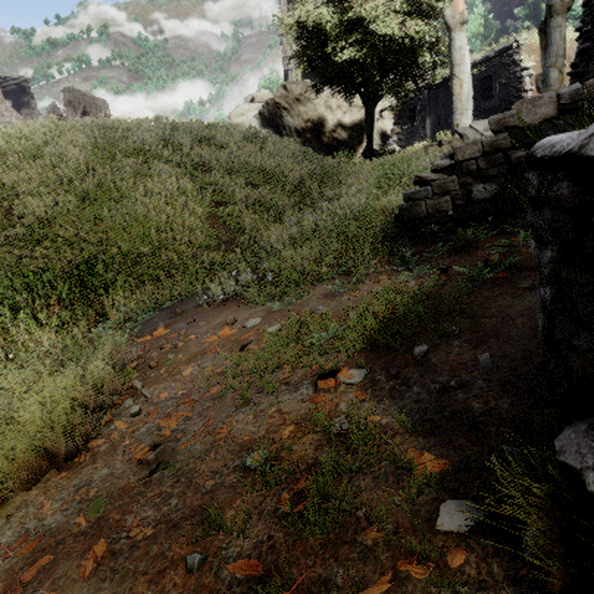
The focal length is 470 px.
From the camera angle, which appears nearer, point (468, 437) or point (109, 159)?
point (468, 437)

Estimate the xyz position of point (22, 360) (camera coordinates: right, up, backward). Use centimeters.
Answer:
(-220, -49, -422)

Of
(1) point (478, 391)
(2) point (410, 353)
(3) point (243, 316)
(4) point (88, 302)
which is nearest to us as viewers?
(1) point (478, 391)

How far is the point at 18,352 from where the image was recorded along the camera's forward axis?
15.1 ft

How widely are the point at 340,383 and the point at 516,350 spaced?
747 millimetres

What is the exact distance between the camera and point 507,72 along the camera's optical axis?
587 inches

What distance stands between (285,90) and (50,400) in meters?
23.5

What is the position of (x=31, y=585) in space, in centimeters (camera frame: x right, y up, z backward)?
(-80, -88, -167)

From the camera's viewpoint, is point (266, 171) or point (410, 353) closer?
point (410, 353)

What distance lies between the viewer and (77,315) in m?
4.94

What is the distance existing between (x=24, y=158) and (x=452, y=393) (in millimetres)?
7238

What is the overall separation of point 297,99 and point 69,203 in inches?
775

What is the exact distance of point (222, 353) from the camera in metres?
2.81

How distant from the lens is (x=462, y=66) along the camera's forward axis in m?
12.2

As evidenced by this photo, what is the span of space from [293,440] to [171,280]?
12.3 feet

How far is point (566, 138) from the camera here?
2.99ft

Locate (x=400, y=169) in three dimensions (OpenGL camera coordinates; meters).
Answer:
(1.56, 1.91, -6.74)

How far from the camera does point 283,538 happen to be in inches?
56.3

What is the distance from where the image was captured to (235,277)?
15.7 feet

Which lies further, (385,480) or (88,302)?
(88,302)

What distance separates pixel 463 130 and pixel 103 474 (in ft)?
39.1

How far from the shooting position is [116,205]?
6.07 meters

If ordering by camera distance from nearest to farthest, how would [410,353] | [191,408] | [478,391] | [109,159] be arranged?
1. [478,391]
2. [410,353]
3. [191,408]
4. [109,159]
